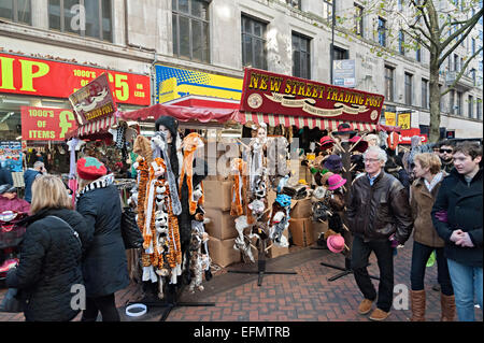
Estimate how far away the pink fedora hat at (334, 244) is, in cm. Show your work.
Opposite edges: (336, 233), (336, 253)
Physical span ~ 28.8 cm
Apparent span = 253 - 233 = 20 px
Focal length ~ 310 px
Depth = focal length * physical span / apparent span = 310 * 28.8 / 20 = 446.4 cm
